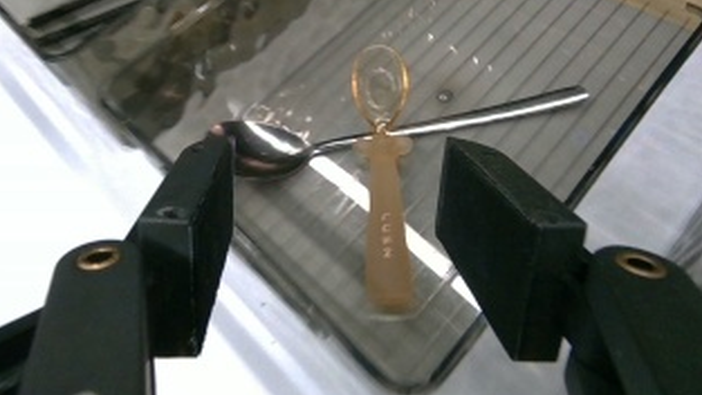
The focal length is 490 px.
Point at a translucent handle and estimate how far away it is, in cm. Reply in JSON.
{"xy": [389, 288], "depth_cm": 19.5}
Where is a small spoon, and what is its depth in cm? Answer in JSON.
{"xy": [274, 153], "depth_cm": 24.0}
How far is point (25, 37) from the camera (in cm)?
22.7
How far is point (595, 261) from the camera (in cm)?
6.7
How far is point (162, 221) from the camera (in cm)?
7.1
